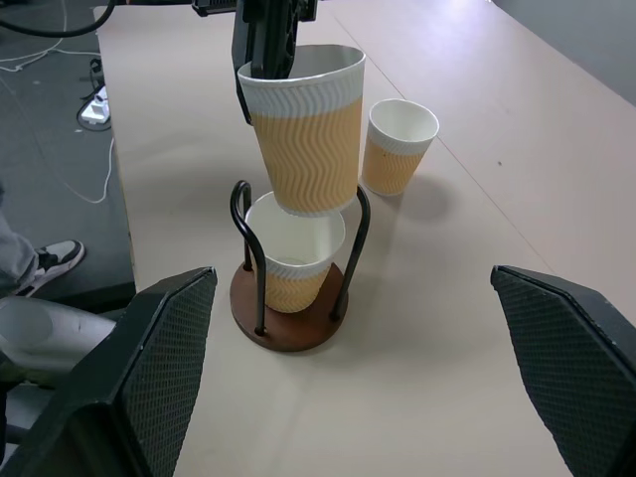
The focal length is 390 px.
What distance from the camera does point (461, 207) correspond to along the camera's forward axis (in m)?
0.44

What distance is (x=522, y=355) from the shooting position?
90mm

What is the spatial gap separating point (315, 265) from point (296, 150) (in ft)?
0.29

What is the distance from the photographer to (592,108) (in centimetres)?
61.6

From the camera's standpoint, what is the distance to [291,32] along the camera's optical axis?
0.21m

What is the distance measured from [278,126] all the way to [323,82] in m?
0.03

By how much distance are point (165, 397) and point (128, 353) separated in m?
0.01

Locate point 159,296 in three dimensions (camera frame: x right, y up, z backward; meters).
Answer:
(-0.030, -0.011, -0.077)

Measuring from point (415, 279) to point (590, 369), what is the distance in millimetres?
313

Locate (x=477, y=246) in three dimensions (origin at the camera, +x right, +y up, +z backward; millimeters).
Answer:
(173, -9, -411)

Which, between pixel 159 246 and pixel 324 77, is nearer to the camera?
pixel 324 77

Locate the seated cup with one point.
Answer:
(294,254)

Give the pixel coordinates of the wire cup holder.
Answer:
(290,336)

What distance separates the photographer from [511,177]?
19.10 inches

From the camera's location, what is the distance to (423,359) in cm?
32.8

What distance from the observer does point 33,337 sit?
432 mm

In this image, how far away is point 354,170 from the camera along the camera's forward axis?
230mm

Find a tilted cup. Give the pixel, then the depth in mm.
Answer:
(305,129), 195 mm

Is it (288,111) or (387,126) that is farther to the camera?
(387,126)

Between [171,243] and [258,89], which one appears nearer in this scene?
[258,89]
